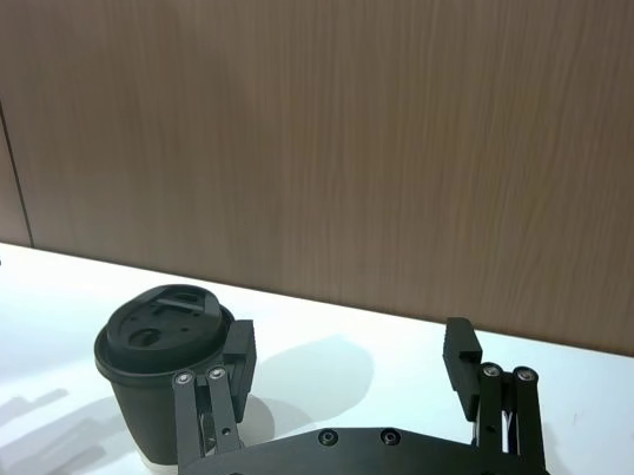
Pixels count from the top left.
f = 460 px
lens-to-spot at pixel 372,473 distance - 106 millimeters
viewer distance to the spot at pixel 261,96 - 459 millimeters
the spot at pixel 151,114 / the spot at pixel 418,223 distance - 314 millimeters
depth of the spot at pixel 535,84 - 375 millimeters
